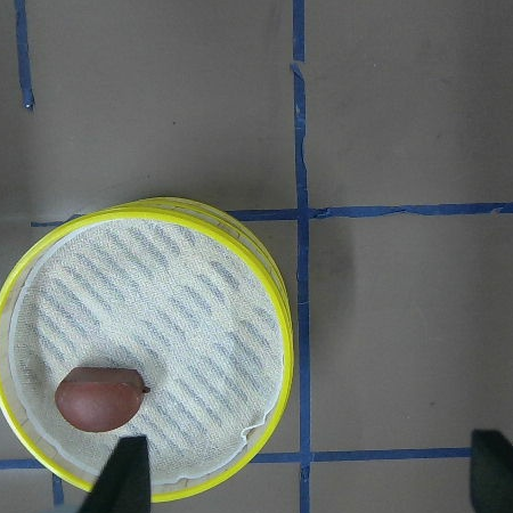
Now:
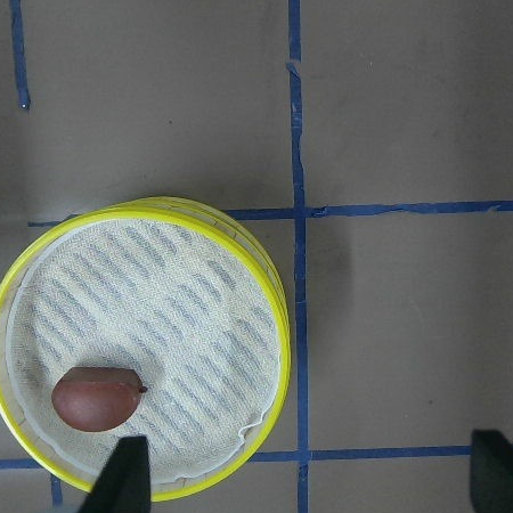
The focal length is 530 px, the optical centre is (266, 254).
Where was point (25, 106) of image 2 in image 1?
[29, 106]
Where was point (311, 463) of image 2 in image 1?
[313, 464]
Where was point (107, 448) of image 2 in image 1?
[109, 448]
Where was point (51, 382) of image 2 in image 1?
[54, 382]
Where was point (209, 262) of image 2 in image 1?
[212, 263]
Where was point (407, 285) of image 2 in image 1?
[410, 287]
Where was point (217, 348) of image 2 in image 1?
[219, 349]
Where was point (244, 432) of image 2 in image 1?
[246, 433]
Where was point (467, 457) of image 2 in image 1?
[468, 459]
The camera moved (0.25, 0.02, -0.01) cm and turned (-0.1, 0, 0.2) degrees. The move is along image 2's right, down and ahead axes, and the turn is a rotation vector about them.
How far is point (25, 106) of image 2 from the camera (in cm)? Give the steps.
In image 1: (29, 106)
Lens distortion: small
With the camera's turn undone = (29, 106) rotated by (0.1, 0, -0.2) degrees = (28, 106)
Parallax in x = 28 - 25 = 3 px, too small to triangulate
Depth by eye ≈ 47.0 cm
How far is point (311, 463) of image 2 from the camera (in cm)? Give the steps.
In image 1: (313, 464)
Lens distortion: small
With the camera's turn undone = (313, 464) rotated by (0.1, 0, -0.2) degrees = (314, 463)
Parallax in x = 314 - 311 = 3 px, too small to triangulate
Depth by eye ≈ 51.9 cm
